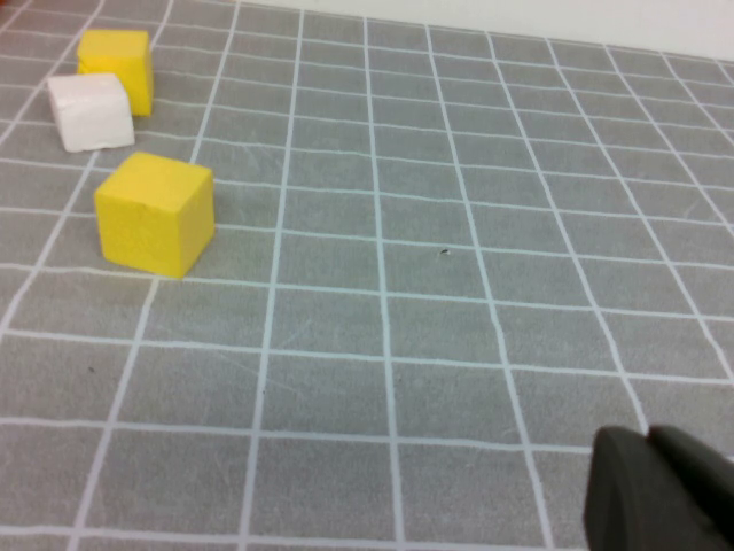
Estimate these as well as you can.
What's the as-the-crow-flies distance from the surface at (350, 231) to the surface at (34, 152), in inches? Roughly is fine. 7
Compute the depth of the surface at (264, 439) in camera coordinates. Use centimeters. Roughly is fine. 24
